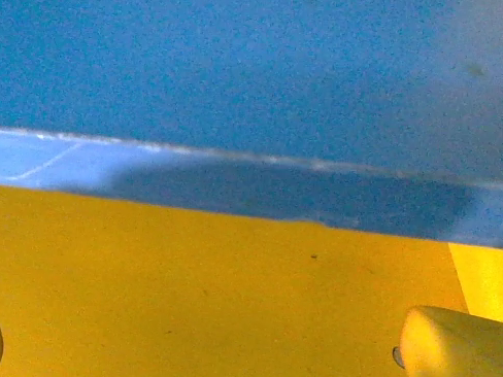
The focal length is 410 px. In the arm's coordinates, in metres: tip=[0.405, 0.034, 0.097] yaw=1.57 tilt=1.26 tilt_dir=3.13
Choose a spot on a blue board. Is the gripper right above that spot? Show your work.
Blue board: at (171, 31)
Where the gripper would land: (199, 329)
Error right in the picture ~ -0.005 m
Error up in the picture ~ 0.027 m
Picture right, in the arm's axes = (cos(yaw), sin(yaw)) = (cos(1.57), sin(1.57)) = (0.001, 1.000)
Picture up, in the arm's axes = (-sin(yaw), cos(yaw)) = (-1.000, 0.001)
Move = error right * picture right + error up * picture up = -0.005 * (0.001, 1.000) + 0.027 * (-1.000, 0.001) = (-0.027, -0.005) m
Goal = tip + move = (0.405, 0.034) + (-0.027, -0.005) = (0.378, 0.029) m
Length of the move = sqrt((-0.027)**2 + (-0.005)**2) = 0.027 m
Lined up (within 0.02 m)? 0.027 >= 0.02, so no
